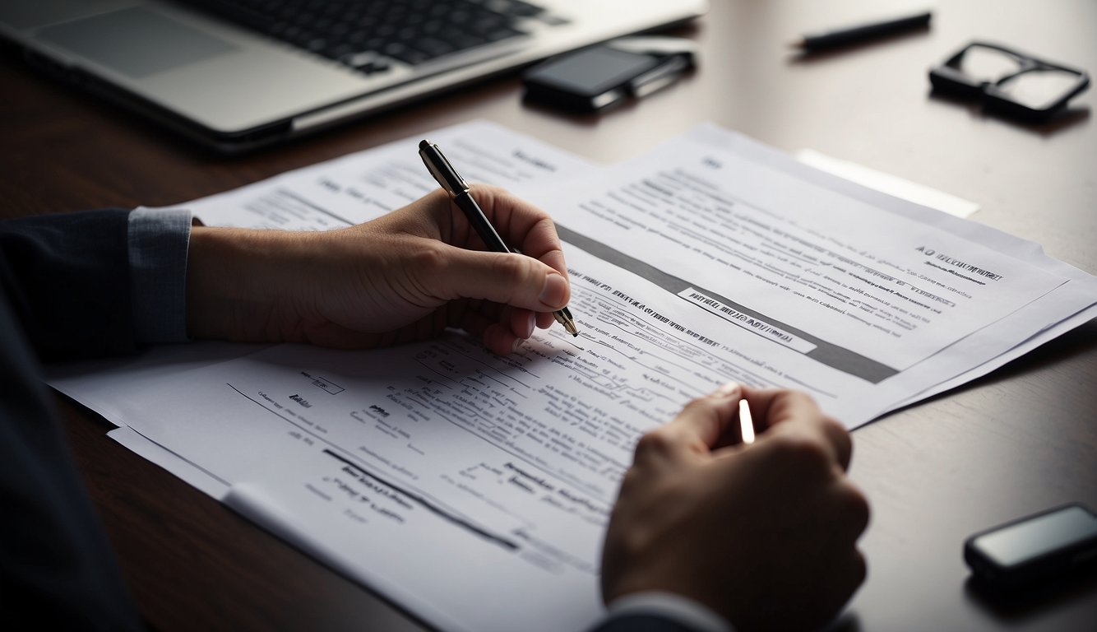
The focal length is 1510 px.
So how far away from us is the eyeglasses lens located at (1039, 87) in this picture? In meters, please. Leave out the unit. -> 1.021
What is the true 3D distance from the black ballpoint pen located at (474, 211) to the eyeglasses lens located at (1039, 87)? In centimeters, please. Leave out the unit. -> 45.3
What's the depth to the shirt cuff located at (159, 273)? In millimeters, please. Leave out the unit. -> 783
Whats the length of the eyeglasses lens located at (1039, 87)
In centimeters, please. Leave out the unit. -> 5.3
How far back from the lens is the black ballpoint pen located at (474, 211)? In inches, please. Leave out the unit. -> 30.7
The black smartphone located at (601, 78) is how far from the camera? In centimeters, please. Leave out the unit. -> 103.0
